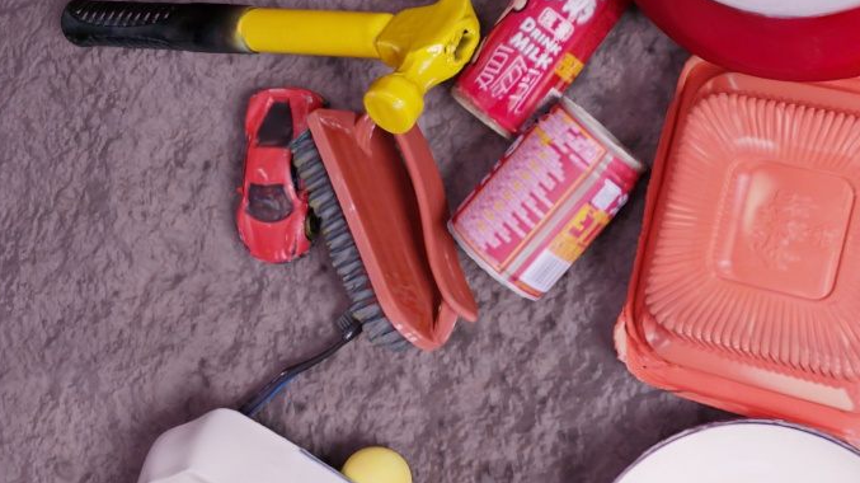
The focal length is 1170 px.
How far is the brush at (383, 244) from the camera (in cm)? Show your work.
Opposite edges: (337, 109), (432, 350)
True size parallel to the image plane ≈ 14.5 cm
Size in the image = √((432 − 337)² + (350 − 109)²) = 259 px
Distance = focal length × true size / size in the image = 1170 × 14.5 / 259 = 65.5 cm
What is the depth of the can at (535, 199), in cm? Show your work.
Opposite edges: (608, 131), (486, 272)
True size parallel to the image plane ≈ 10.0 cm
Size in the image = √((608 − 486)² + (272 − 131)²) = 186 px
Distance = focal length × true size / size in the image = 1170 × 10.0 / 186 = 62.9 cm
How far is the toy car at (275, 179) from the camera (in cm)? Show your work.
Opposite edges: (287, 87), (271, 263)
True size parallel to the image plane ≈ 10.6 cm
Size in the image = √((287 − 271)² + (263 − 87)²) = 177 px
Distance = focal length × true size / size in the image = 1170 × 10.6 / 177 = 70.1 cm
